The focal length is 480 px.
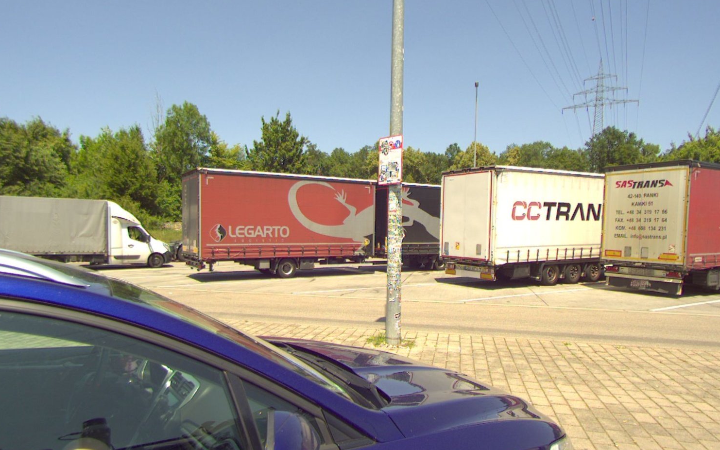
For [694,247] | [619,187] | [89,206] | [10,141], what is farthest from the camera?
[10,141]

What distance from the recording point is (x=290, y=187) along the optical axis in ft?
62.4

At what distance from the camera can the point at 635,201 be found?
15.9 m

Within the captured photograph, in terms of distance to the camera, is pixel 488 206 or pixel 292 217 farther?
pixel 292 217

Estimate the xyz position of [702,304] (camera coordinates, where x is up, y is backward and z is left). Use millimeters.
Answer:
(-2053, -13213, -9087)

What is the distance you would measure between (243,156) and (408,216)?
2696 cm

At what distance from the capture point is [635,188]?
629 inches

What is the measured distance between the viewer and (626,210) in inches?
637

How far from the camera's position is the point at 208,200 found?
17164 mm

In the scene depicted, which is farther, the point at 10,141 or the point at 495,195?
the point at 10,141

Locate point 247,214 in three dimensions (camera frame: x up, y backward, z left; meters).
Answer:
(0.39, -17.99, 4.30)

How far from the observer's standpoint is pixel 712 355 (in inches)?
247

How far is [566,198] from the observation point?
60.2 feet

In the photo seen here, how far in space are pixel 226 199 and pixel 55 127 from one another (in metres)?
41.1

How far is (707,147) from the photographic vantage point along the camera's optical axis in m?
39.3

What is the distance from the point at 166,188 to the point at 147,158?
207 inches

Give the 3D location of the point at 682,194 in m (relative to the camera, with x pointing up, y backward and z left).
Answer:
(0.84, -14.78, -9.49)

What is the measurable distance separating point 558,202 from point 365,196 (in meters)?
7.64

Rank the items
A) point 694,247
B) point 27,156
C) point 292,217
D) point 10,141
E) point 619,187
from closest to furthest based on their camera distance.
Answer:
point 694,247
point 619,187
point 292,217
point 10,141
point 27,156

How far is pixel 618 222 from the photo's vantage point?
649 inches

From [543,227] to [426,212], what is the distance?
6469mm

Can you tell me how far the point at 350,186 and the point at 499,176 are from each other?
21.8ft
